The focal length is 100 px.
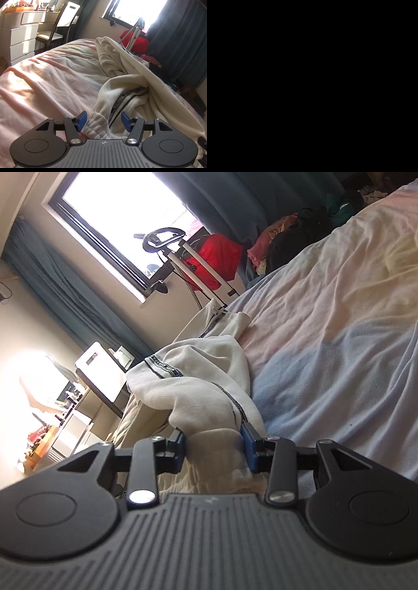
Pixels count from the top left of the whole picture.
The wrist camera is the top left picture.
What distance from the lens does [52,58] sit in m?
0.269

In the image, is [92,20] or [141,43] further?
[92,20]

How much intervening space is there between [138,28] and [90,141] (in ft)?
3.679

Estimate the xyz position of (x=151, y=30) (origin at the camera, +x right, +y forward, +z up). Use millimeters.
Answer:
(712, 1145, 918)

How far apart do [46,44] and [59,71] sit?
42.72 inches

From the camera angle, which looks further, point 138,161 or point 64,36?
point 64,36

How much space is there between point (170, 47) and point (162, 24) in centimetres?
41.0

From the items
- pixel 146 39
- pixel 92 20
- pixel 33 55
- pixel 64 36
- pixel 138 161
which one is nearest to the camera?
pixel 138 161

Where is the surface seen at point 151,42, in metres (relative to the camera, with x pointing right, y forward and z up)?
(0.719, 1.232, 0.742)

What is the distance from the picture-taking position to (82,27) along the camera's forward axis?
4.779 ft

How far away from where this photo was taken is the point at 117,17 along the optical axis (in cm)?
136.2

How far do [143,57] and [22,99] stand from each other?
139.5cm

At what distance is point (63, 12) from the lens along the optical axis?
29.01 inches

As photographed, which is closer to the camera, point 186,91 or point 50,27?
point 50,27

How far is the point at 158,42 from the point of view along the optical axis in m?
1.202

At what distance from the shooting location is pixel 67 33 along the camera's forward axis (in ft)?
3.960

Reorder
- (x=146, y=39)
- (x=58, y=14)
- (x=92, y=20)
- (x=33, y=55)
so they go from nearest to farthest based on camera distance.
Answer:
(x=58, y=14)
(x=33, y=55)
(x=146, y=39)
(x=92, y=20)

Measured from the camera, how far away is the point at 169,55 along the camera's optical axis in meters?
1.274

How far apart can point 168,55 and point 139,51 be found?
0.603 metres

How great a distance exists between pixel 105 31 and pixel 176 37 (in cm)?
123.5

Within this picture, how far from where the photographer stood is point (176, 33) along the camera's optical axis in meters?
1.020

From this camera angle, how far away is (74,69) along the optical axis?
0.932 feet

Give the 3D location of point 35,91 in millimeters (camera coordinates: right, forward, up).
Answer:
(-134, 153, -3)
